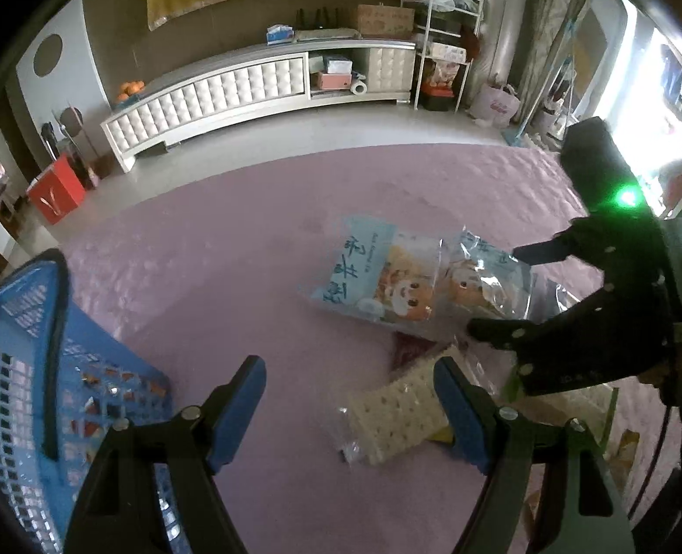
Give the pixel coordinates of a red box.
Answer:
(56,195)

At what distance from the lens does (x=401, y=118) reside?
3.972 feet

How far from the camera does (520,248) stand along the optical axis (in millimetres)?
179

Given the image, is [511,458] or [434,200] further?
[434,200]

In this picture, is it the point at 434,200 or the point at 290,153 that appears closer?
the point at 434,200

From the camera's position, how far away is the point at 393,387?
0.14m

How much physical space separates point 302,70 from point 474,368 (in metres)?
1.40

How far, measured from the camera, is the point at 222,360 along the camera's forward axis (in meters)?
0.17

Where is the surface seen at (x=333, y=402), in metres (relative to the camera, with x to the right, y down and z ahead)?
(-0.005, 0.077, 0.151)

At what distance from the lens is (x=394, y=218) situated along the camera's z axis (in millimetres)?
229

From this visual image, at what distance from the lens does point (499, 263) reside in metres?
0.16

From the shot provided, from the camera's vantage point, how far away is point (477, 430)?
0.07 meters

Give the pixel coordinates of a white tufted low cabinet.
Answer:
(239, 90)

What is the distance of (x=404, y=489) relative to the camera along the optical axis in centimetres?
12.0

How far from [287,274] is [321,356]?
6.8cm

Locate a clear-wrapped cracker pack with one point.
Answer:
(397,420)

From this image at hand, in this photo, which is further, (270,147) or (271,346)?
(270,147)

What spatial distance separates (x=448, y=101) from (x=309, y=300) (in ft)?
5.29

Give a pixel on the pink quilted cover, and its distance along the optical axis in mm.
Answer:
[222,265], 205 mm

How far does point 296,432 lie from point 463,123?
1631 mm

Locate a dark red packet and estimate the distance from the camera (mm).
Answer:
(408, 348), 169 mm

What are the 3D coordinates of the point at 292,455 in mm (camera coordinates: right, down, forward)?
(-30, 107, 133)
